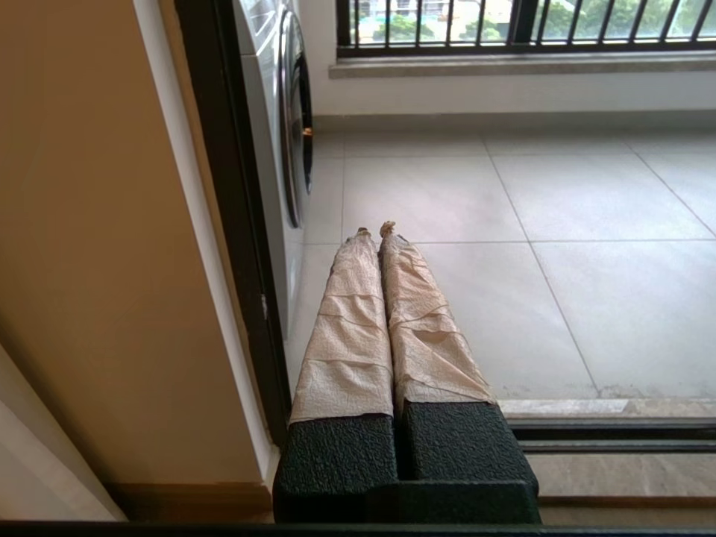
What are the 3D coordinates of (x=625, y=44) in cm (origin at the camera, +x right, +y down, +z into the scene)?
(119.9, -101.0, 226.7)

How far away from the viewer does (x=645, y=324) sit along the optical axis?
1.414 metres

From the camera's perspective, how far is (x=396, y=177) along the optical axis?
205.5cm

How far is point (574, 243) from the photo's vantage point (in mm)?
1701

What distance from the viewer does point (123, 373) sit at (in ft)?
2.588

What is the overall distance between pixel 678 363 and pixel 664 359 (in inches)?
1.28

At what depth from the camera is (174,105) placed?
20.83 inches

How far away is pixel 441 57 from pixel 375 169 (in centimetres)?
67.6

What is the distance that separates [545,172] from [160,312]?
1758 millimetres

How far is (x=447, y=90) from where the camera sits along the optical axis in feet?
7.539

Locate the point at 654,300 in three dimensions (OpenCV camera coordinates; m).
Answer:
(0.871, 0.096, 1.481)

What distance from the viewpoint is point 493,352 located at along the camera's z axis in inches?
53.23

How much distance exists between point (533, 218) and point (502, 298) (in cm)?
45.7

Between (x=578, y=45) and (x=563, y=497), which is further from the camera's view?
(x=578, y=45)

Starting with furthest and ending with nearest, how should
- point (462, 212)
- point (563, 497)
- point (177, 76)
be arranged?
1. point (462, 212)
2. point (563, 497)
3. point (177, 76)

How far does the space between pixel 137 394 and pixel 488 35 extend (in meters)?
2.210

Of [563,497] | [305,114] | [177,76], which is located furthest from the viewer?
[305,114]

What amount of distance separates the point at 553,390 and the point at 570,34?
175.9 cm

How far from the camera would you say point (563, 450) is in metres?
1.041

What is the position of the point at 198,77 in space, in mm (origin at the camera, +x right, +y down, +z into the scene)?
(-183, -219, 553)

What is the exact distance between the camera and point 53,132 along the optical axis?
0.511 meters

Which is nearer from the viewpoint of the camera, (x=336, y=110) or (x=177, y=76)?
(x=177, y=76)

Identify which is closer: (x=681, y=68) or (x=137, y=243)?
(x=137, y=243)
